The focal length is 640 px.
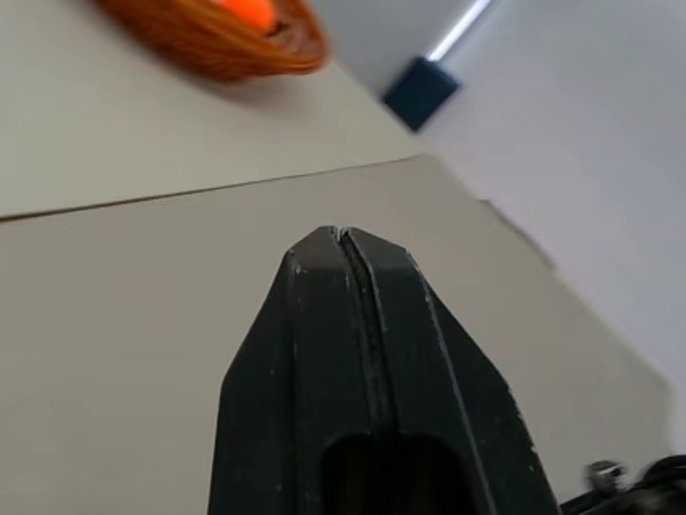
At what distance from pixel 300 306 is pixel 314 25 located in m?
0.59

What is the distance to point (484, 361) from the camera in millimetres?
71

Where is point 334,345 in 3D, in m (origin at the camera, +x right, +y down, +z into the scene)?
(-0.001, 0.009, 0.067)

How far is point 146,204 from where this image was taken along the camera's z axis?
350 millimetres

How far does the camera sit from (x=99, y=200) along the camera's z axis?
1.063ft

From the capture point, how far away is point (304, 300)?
71mm

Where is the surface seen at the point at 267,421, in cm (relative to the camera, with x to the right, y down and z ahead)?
(-0.7, 1.6, 6.3)

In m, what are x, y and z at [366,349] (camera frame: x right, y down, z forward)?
(0.002, 0.009, 0.068)

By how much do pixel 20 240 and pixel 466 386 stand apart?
25.5cm

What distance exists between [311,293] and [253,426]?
0.64 inches

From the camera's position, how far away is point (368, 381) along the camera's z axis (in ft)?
0.21

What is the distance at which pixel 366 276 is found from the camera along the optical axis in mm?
76

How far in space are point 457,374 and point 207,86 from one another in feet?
1.53

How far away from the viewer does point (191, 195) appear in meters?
0.39

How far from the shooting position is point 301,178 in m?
0.50

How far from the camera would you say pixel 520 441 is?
0.215 ft
